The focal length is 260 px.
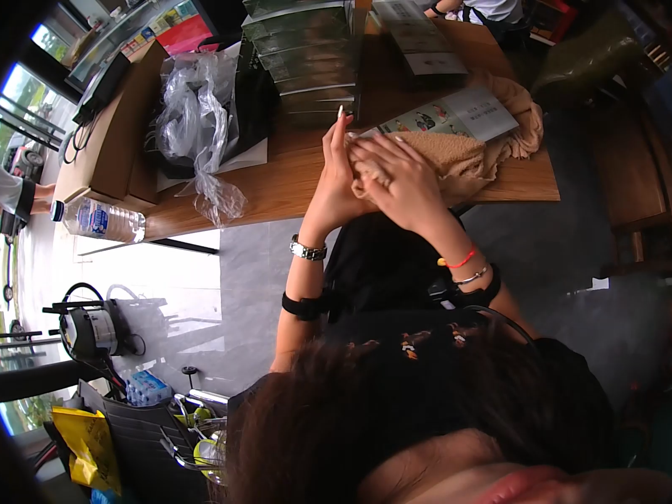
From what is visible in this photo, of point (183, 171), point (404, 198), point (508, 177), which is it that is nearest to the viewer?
point (404, 198)

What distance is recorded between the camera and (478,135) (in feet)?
1.05

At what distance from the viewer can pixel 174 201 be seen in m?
0.41

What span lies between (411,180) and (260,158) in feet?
0.80

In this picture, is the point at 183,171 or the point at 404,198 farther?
the point at 183,171

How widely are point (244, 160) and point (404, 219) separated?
0.879 feet

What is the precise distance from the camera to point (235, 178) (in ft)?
1.36

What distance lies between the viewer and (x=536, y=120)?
0.32 m

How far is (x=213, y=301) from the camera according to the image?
1.21m

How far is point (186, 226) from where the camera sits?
415 millimetres

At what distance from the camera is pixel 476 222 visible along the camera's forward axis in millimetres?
993

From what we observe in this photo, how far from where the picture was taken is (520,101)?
337 mm

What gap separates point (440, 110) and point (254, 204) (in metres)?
0.33

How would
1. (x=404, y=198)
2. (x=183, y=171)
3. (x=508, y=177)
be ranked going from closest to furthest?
(x=404, y=198), (x=508, y=177), (x=183, y=171)

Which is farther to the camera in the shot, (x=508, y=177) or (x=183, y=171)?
(x=183, y=171)

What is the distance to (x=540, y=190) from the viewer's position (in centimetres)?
33.4

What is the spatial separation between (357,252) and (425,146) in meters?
0.32

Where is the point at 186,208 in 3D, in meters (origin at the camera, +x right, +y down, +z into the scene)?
(-0.271, -0.078, 0.405)

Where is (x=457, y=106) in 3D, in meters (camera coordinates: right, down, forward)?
(0.189, -0.237, 0.335)

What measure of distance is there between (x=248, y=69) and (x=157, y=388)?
1610mm

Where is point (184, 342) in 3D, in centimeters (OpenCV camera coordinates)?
(-86.1, 49.5, 120.7)

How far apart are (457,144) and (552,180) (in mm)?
216
